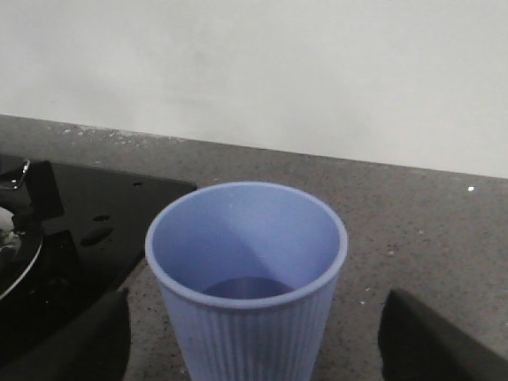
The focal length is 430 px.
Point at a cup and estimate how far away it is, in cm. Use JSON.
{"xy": [245, 302], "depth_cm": 15.1}
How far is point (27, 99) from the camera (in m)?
0.53
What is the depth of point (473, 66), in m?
0.39
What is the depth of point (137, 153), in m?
0.47
